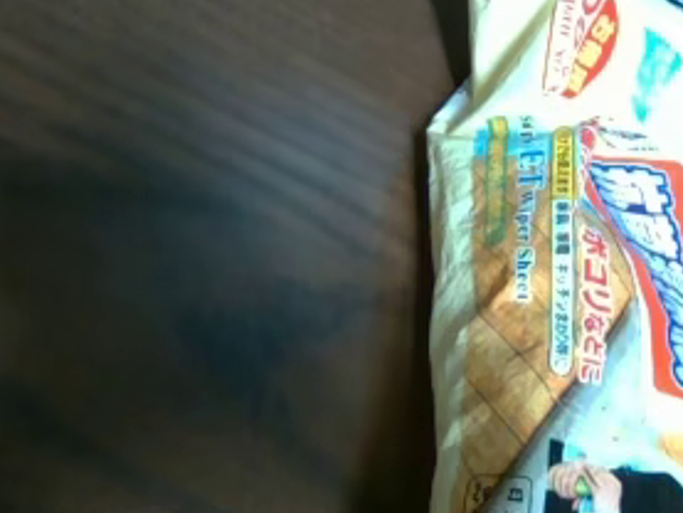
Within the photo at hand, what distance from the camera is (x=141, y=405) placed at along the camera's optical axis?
0.177 metres

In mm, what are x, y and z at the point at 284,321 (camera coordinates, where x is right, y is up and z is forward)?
(-14, -16, 198)

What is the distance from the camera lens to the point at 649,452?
0.171 meters

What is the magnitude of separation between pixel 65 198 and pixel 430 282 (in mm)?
95

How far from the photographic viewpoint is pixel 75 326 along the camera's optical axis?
176mm

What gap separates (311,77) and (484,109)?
48mm

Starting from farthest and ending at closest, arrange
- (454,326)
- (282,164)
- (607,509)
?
1. (282,164)
2. (454,326)
3. (607,509)

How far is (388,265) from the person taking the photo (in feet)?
0.707

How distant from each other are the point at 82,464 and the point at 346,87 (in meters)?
0.120

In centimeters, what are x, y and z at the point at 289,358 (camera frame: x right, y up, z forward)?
(-1.2, -2.5, 19.6)

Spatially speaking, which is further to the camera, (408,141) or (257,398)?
(408,141)

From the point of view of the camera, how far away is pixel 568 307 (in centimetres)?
17.9

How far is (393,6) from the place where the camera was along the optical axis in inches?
9.49

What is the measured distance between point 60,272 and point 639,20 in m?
0.169

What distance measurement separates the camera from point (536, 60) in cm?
21.1

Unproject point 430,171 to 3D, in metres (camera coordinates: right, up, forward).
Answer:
(0.024, 0.023, 0.217)

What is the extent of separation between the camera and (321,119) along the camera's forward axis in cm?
21.9

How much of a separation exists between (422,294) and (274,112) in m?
0.062

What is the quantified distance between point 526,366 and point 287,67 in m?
0.103

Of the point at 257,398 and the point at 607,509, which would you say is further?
the point at 257,398

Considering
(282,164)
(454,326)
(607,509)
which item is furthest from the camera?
(282,164)

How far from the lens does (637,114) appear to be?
21.7 cm

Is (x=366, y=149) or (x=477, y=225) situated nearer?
(x=477, y=225)
